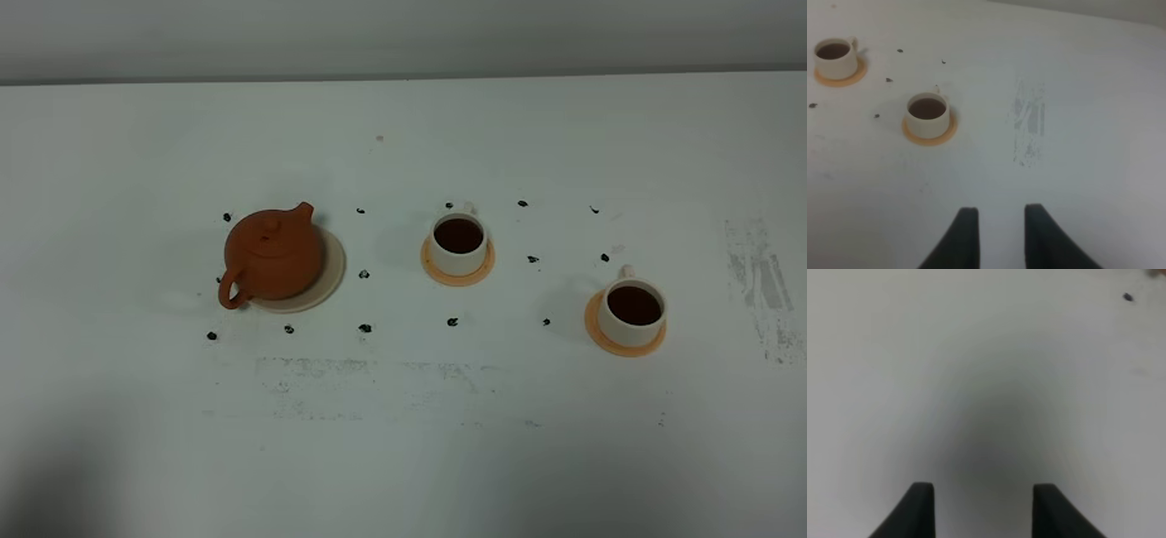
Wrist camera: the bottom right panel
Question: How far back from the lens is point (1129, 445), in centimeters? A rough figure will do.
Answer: 29 centimeters from the camera.

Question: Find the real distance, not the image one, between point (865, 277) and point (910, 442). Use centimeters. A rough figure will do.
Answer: Estimated: 17 centimeters.

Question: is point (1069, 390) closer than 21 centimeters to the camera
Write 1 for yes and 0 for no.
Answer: 0

